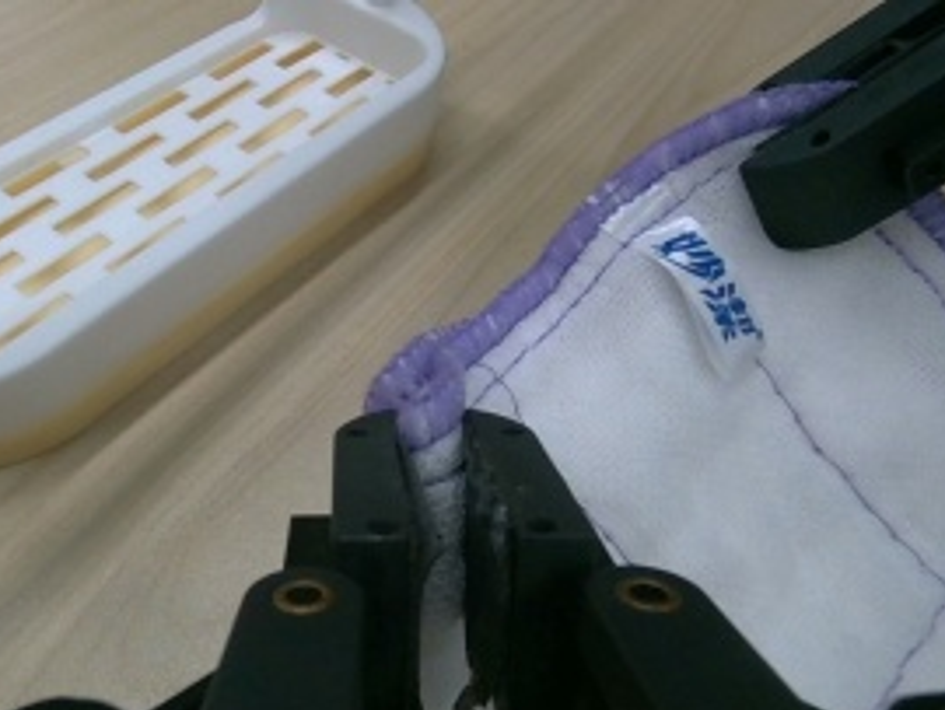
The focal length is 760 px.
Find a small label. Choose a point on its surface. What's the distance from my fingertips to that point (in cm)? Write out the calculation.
Where the fingertips would meet: at (436, 462), depth ≈ 11.2 cm
Small label: at (680, 246), depth ≈ 11.5 cm
Forward = object depth - fingertip depth = 11.5 - 11.2 = 0.3 cm
Right of the fingertips ≈ 3.7 cm
Down from the fingertips ≈ -3.3 cm
Total distance = √(forward² + right² + down²) = √(0.3² + 3.7² + (-3.3)²) = 5.0 cm
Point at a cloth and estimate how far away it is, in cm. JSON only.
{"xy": [817, 428], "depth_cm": 12.4}
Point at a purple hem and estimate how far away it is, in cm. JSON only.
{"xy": [414, 389], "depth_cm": 11.6}
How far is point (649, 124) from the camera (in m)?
0.219
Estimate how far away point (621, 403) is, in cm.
11.9
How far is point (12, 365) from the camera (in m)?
0.126
